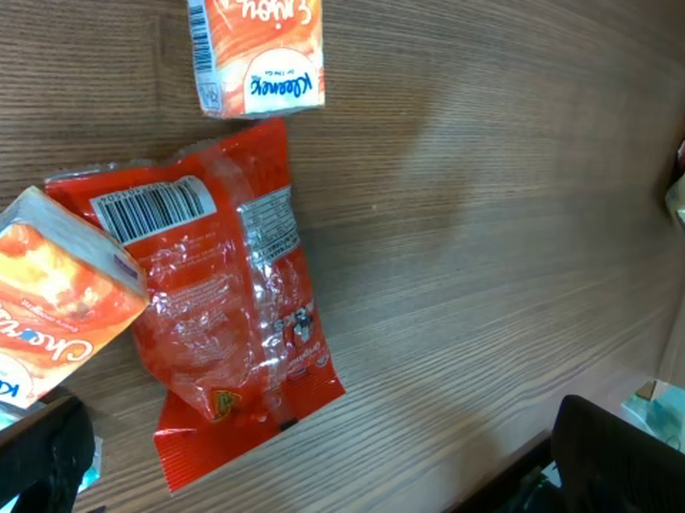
the orange carton at (x=34, y=297) lateral side	Left
claw alignment to the red pouch at (x=197, y=213)	Left: 5.1 cm / up: 0.5 cm
the red pouch at (x=197, y=213) camera distance	19.0 cm
estimated depth of the orange carton at (x=34, y=297)	15.2 cm
